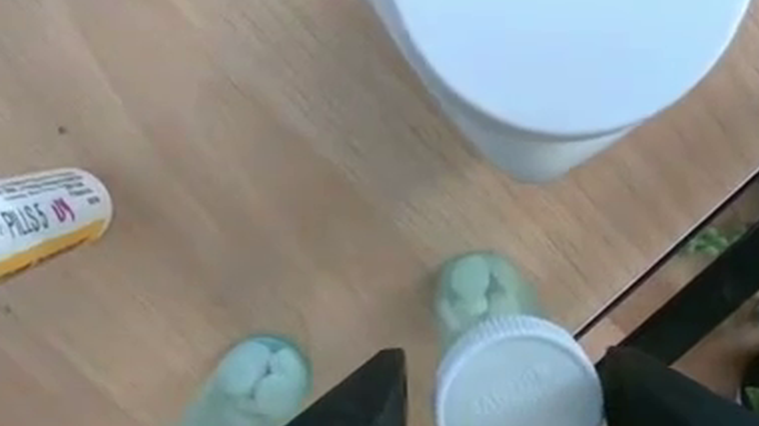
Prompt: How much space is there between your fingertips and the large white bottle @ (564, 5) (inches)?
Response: 2.5 in

